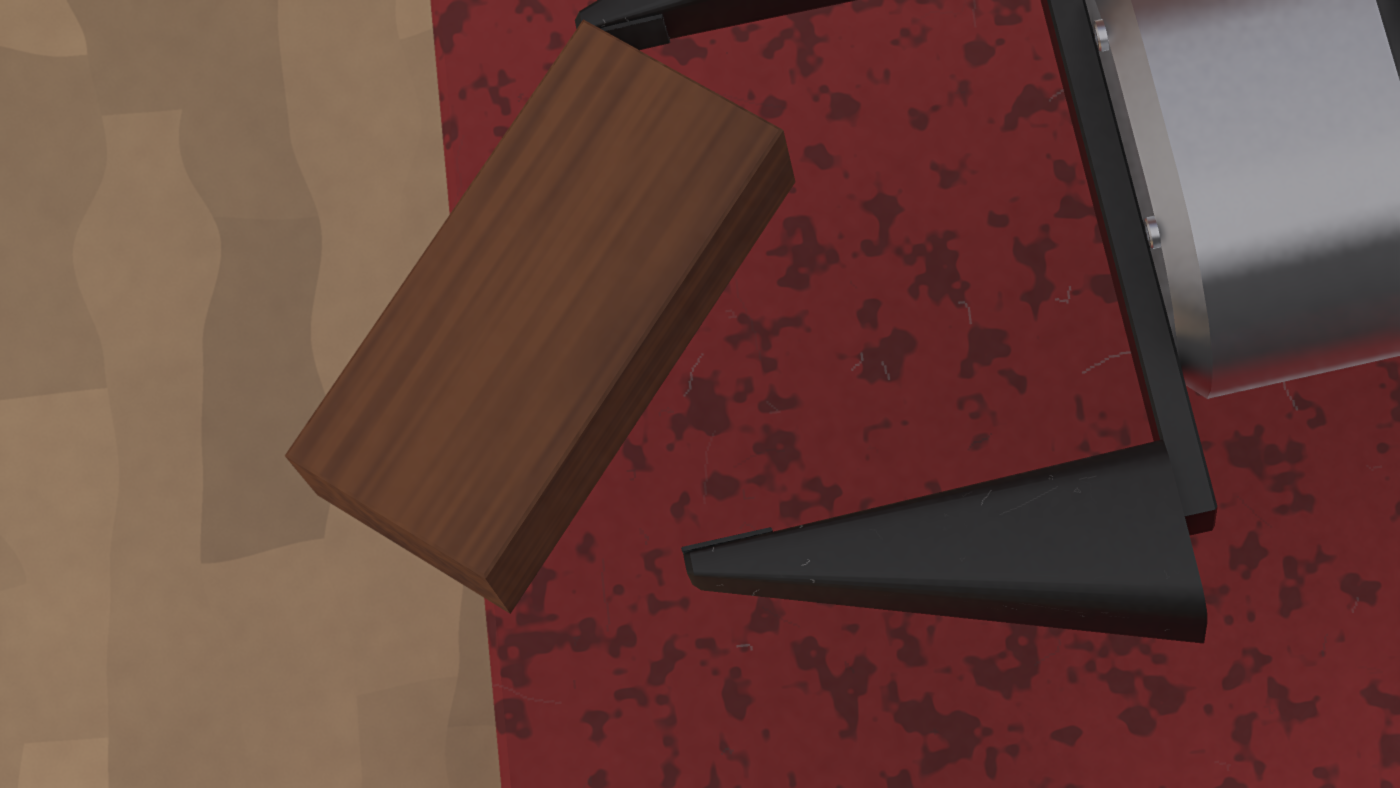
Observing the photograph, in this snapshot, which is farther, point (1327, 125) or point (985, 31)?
point (985, 31)

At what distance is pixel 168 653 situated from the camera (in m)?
1.315

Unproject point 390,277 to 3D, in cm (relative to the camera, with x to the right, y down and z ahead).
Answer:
(-13.1, -4.9, 134.7)

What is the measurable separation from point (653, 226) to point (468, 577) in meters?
0.063

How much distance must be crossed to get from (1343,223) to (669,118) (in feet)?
0.358

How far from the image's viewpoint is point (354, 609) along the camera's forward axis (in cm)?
131.9

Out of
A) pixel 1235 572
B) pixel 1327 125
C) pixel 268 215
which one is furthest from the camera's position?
pixel 268 215

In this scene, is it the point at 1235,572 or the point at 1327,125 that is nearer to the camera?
the point at 1327,125

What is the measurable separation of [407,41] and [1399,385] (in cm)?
79.6

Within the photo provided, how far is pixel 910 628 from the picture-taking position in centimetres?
62.2

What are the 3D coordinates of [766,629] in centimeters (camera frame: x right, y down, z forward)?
(1.3, 4.6, 62.2)

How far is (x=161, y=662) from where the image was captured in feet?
4.312

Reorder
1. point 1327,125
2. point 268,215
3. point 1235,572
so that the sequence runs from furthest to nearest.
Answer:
point 268,215 → point 1235,572 → point 1327,125

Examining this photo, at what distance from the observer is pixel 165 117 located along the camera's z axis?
1361 millimetres

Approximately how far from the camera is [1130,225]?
50.7 centimetres

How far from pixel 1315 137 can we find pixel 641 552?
0.189 metres

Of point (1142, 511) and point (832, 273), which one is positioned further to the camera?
point (832, 273)

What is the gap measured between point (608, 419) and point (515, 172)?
43 mm

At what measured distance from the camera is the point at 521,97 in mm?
644

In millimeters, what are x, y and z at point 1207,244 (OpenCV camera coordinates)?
(77, -23, 484)

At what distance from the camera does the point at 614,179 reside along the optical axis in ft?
1.684

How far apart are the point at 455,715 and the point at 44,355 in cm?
23.2

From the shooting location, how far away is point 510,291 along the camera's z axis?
20.06 inches
